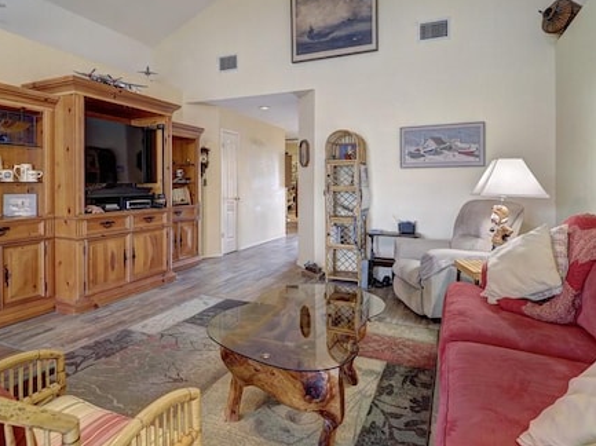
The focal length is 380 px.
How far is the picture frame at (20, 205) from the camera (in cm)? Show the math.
Edges: (2, 205), (37, 205)
True size ≈ 32.2 cm
Size in pixels = 37 − 2 = 35 px
Distance = focal length × true size / size in pixels = 380 × 32.2 / 35 = 349.6 cm
